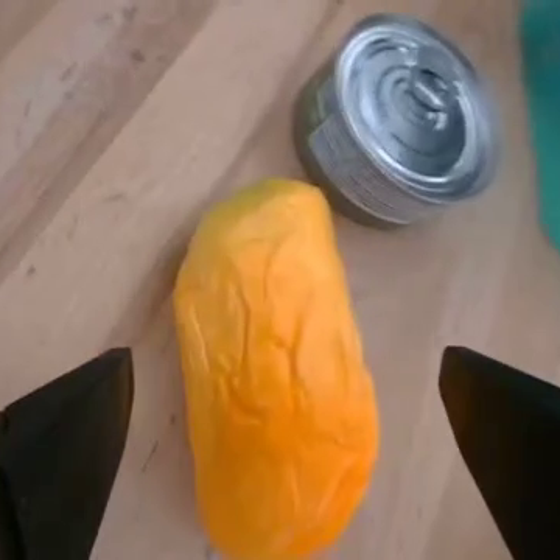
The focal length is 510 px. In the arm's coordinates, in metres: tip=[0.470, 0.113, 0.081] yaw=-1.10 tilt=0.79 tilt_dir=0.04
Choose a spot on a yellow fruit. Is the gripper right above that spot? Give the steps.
Yellow fruit: at (282, 399)
Spot straight below the gripper: (232, 388)
Error right in the picture ≈ 0.012 m
Error up in the picture ≈ -0.003 m
Picture right, in the arm's axes = (cos(yaw), sin(yaw)) = (cos(-1.10), sin(-1.10)) = (0.454, -0.891)
Picture up, in the arm's axes = (-sin(yaw), cos(yaw)) = (0.891, 0.454)
Move = error right × picture right + error up × picture up = 0.012 × (0.454, -0.891) + (-0.003) × (0.891, 0.454) = (0.003, -0.012) m
Target = tip + move = (0.470, 0.113) + (0.003, -0.012) = (0.473, 0.101) m
Distance to move = √(0.003² + (-0.012)²) = 0.012 m
Lined up (within 0.02 m)? 0.012 < 0.02, so yes
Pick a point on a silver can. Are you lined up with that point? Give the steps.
Silver can: at (395, 119)
Spot straight below the gripper: (232, 388)
Error right in the picture ≈ 0.070 m
Error up in the picture ≈ 0.109 m
Picture right, in the arm's axes = (cos(yaw), sin(yaw)) = (cos(-1.10), sin(-1.10)) = (0.454, -0.891)
Picture up, in the arm's axes = (-sin(yaw), cos(yaw)) = (0.891, 0.454)
Move = error right × picture right + error up × picture up = 0.070 × (0.454, -0.891) + 0.109 × (0.891, 0.454) = (0.129, -0.013) m
Target = tip + move = (0.470, 0.113) + (0.129, -0.013) = (0.599, 0.100) m
Distance to move = √(0.129² + (-0.013)²) = 0.130 m
Lined up (within 0.02 m)? 0.130 ≥ 0.02, so no
